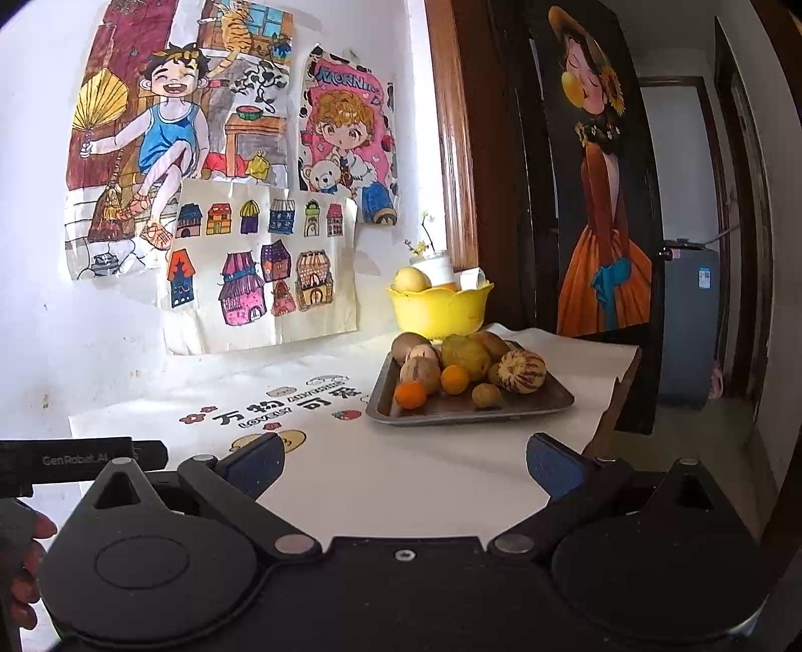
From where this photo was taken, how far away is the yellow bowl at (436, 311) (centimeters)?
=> 65.3 cm.
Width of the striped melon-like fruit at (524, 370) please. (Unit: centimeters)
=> 5.2 cm.
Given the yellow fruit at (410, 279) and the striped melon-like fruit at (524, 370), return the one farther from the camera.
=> The yellow fruit.
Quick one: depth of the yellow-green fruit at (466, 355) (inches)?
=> 17.3 in.
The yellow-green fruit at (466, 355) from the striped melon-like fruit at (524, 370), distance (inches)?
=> 3.3 in.
